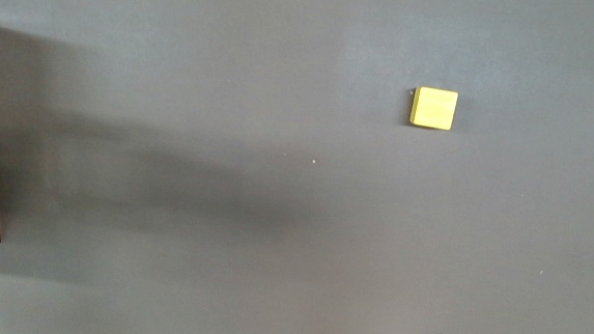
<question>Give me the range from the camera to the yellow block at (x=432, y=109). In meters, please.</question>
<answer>About 0.536 meters from the camera.</answer>
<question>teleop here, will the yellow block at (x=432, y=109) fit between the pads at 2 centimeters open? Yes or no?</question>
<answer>No</answer>
